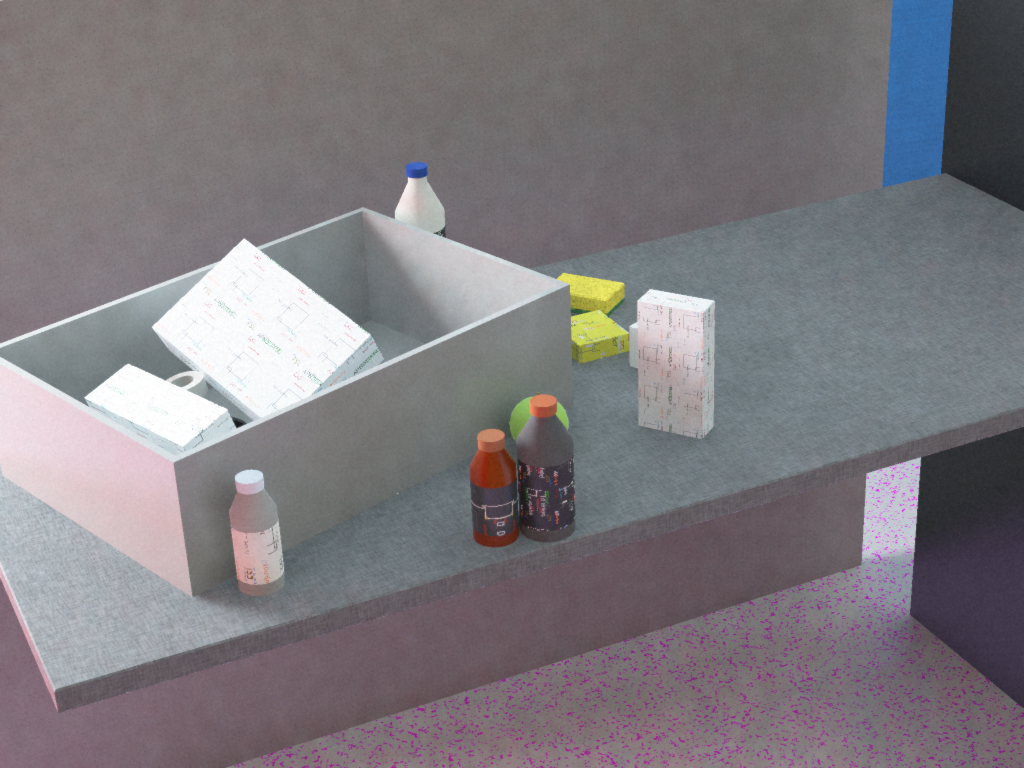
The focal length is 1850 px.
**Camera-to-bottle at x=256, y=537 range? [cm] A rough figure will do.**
Around 199 cm.

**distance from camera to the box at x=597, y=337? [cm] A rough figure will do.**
Around 250 cm.

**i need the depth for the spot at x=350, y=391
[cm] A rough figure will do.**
Around 210 cm.

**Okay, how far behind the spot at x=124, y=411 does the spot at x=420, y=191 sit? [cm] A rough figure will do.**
Around 42 cm.

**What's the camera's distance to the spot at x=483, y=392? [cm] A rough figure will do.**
Around 226 cm.

